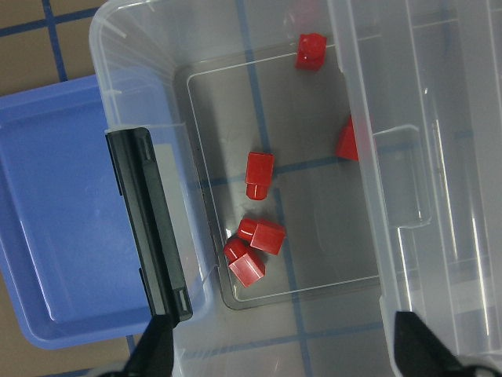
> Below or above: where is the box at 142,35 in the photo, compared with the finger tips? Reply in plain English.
The box at 142,35 appears above the finger tips in the photo.
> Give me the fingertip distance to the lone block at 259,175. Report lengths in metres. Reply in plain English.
Measured at the fingertips, my distance to the lone block at 259,175 is 0.280 m.
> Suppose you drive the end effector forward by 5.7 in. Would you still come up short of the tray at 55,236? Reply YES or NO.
YES.
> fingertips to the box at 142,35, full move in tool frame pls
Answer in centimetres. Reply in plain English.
In the end effector's own frame, reaching the box at 142,35 takes a move of 11.5 cm to the left, 17.7 cm up and 19.1 cm forward.
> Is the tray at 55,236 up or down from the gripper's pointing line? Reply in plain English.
In gripper coordinates, pointing straight at the tray at 55,236 requires the gripper to move down.
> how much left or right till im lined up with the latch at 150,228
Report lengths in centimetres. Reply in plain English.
Measured sideways from the fingers, the position of the latch at 150,228 is 10.0 cm to the left.
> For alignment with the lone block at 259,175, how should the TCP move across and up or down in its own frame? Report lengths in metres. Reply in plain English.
The alignment correction needed for the lone block at 259,175 in the end effector's frame is 0.007 m to the left and 0.044 m up.
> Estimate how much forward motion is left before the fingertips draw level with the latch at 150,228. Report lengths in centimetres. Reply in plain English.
Along the tool axis, the latch at 150,228 sits beyond the tool tip by 14.7 cm.
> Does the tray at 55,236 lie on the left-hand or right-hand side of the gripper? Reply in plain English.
The side of the gripper that the tray at 55,236 is on is the left.
